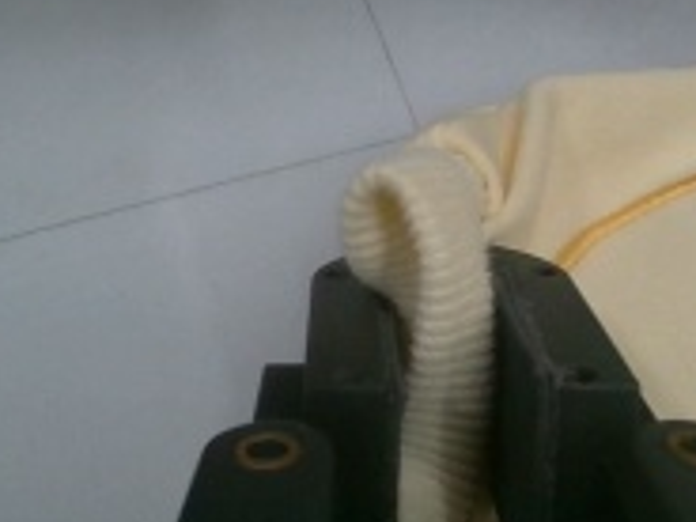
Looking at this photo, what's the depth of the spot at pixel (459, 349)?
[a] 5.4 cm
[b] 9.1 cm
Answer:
[b] 9.1 cm
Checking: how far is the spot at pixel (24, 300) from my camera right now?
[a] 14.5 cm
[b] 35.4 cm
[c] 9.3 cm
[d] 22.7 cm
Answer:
[a] 14.5 cm
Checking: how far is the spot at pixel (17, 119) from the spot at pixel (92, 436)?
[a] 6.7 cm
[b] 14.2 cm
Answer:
[a] 6.7 cm
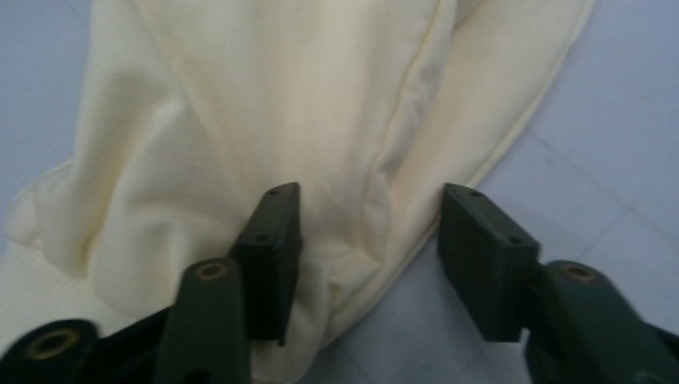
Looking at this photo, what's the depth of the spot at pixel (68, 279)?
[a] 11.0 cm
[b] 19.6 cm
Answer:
[a] 11.0 cm
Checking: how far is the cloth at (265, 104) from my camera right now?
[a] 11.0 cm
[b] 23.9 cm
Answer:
[a] 11.0 cm
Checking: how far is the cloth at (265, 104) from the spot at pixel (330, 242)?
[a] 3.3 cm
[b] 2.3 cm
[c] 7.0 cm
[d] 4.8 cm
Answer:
[d] 4.8 cm
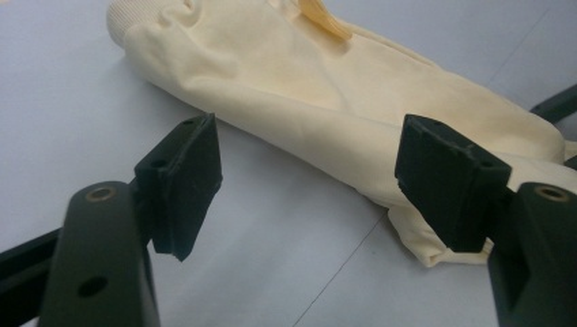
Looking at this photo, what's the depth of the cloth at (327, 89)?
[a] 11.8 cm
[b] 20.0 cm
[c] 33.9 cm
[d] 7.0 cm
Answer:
[b] 20.0 cm
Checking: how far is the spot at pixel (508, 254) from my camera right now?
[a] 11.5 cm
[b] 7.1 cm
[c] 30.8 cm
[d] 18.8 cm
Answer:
[b] 7.1 cm
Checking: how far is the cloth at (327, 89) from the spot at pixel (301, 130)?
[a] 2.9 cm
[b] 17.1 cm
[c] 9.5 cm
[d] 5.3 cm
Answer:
[d] 5.3 cm
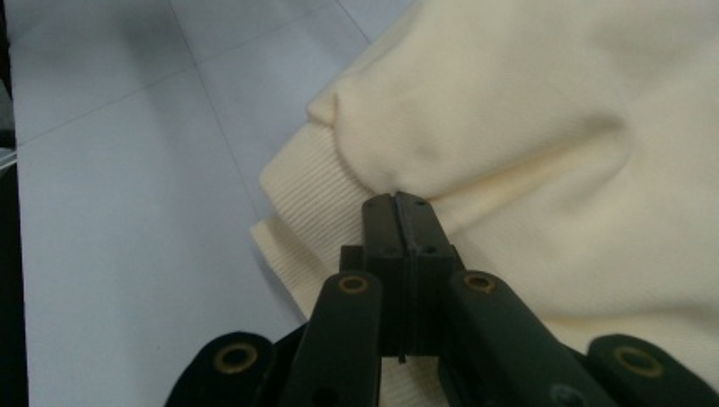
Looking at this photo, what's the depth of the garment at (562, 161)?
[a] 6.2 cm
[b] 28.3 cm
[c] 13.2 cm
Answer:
[c] 13.2 cm
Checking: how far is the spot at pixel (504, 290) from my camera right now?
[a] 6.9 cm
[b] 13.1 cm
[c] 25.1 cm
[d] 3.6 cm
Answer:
[a] 6.9 cm
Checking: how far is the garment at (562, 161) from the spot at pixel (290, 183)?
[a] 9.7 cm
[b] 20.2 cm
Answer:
[a] 9.7 cm
